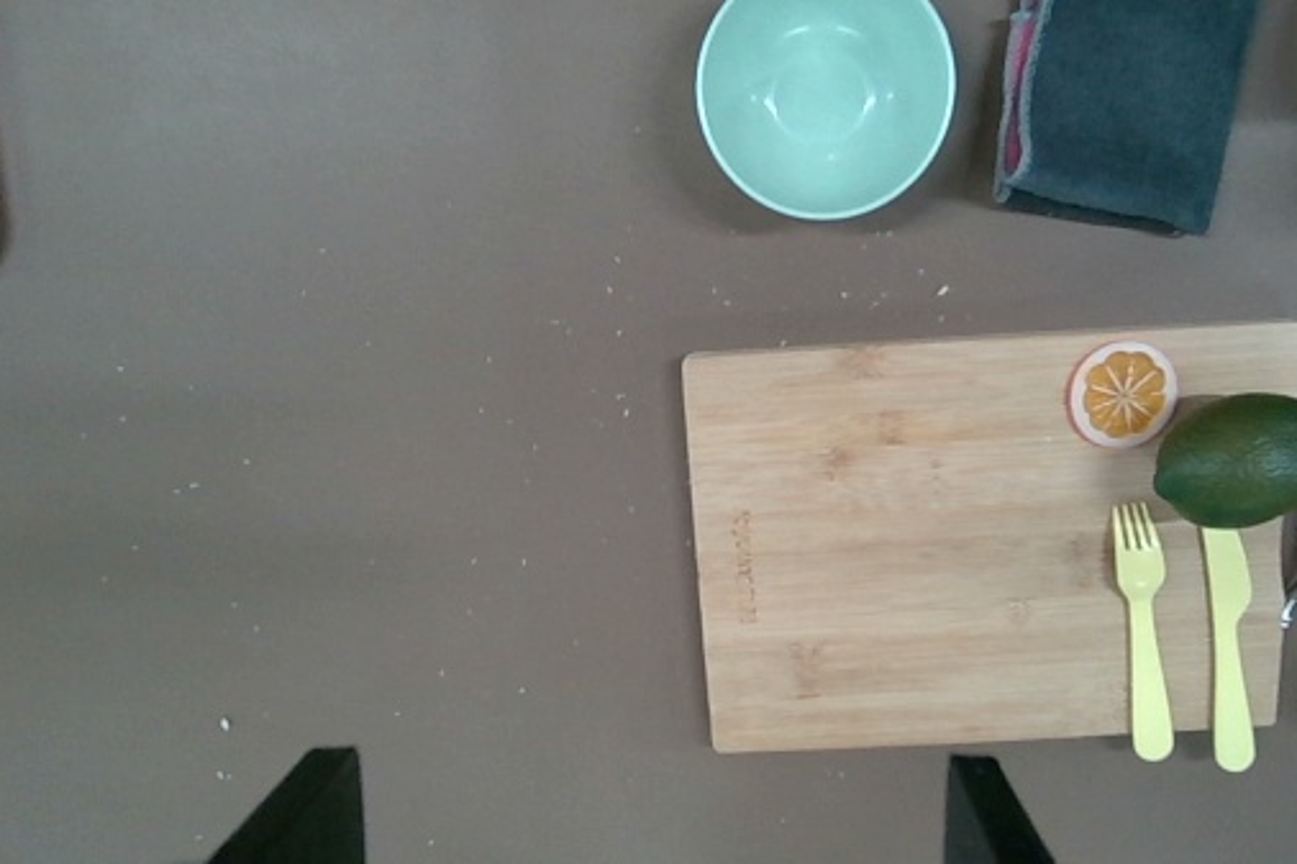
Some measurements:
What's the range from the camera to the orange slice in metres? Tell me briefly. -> It's roughly 0.521 m from the lens.
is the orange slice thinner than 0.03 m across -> no
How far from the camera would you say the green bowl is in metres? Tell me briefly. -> Estimated at 0.494 m.
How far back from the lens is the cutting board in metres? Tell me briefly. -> Its depth is about 0.545 m.
